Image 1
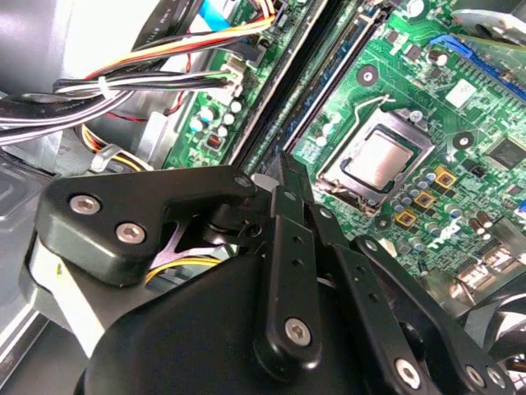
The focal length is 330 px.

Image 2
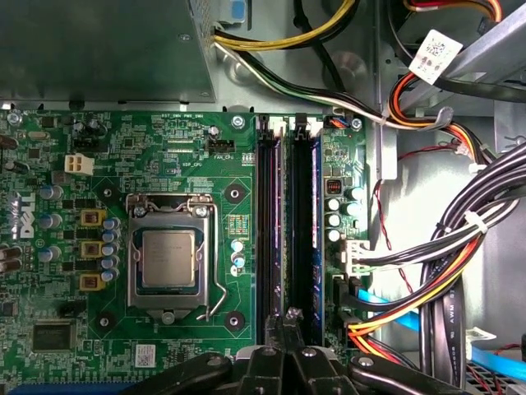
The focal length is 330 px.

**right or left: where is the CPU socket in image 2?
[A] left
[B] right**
A

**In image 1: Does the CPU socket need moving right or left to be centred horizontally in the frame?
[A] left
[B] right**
A

